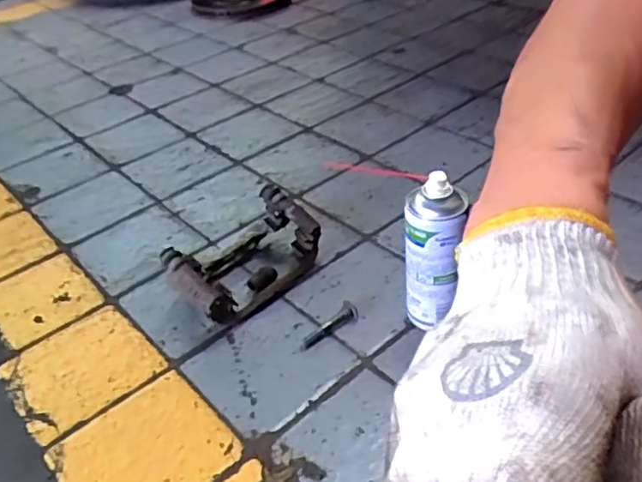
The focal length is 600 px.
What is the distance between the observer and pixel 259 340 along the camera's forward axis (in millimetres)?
709

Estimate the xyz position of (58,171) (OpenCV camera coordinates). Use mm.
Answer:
(-454, -120, 1065)

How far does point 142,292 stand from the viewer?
2.593ft

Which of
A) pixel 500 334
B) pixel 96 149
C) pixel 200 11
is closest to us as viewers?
pixel 500 334

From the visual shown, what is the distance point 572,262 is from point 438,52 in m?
1.173

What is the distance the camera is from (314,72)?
4.216ft

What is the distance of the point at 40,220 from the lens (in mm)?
947

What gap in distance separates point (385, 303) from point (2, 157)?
2.591ft

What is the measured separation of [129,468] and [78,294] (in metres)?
0.286

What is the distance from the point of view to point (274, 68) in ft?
4.397

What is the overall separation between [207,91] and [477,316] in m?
1.148

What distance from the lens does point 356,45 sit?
139.5cm

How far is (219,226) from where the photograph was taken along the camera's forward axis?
0.889m

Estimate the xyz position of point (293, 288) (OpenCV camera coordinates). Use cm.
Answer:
(-3.4, 6.0, 76.4)

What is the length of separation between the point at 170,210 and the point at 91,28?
102.4 centimetres

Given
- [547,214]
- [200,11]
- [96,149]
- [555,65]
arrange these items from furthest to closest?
[200,11]
[96,149]
[555,65]
[547,214]

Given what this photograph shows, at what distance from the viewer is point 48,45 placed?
160.5cm

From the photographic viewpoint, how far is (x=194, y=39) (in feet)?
5.093

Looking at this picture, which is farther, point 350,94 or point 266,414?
point 350,94

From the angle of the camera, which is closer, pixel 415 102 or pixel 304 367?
pixel 304 367

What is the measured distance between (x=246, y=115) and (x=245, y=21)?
1.659 feet

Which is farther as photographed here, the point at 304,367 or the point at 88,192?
the point at 88,192

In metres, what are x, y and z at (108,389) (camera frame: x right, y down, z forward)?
(-0.233, 0.163, 0.671)
